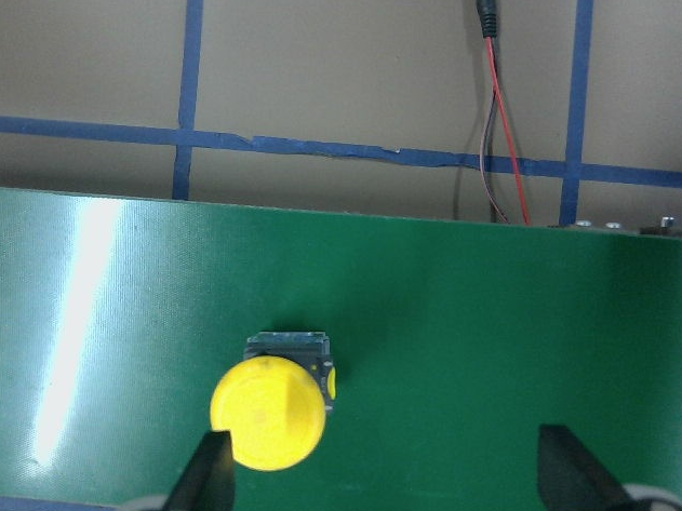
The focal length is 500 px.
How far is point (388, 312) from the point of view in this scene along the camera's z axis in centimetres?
23.4

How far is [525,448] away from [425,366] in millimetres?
61

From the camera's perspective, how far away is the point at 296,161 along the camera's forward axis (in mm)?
301

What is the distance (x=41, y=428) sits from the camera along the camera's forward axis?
24.0cm

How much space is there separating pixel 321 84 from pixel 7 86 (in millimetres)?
192

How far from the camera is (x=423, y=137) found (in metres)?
0.298

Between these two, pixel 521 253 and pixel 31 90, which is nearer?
pixel 521 253

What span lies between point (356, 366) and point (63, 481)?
5.90 inches

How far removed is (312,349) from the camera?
0.207 meters

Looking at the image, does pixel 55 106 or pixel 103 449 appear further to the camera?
pixel 55 106

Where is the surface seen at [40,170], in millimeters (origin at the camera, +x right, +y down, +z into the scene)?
(-183, -52, 306)

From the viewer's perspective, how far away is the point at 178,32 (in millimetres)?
301

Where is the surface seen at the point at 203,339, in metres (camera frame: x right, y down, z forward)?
(-0.065, 0.040, 0.238)

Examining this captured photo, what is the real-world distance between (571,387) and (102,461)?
225 mm

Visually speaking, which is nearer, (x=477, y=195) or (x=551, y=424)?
(x=551, y=424)

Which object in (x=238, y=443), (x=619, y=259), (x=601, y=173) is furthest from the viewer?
(x=601, y=173)

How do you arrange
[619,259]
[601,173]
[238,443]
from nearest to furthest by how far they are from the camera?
[238,443], [619,259], [601,173]

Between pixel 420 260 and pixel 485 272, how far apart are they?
0.101 feet

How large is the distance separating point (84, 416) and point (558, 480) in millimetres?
210

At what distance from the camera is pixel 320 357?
8.05 inches

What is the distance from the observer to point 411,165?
29.9 cm

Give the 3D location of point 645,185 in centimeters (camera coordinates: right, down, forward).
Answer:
(18.3, -4.2, 29.6)

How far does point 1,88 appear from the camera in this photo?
0.305 metres
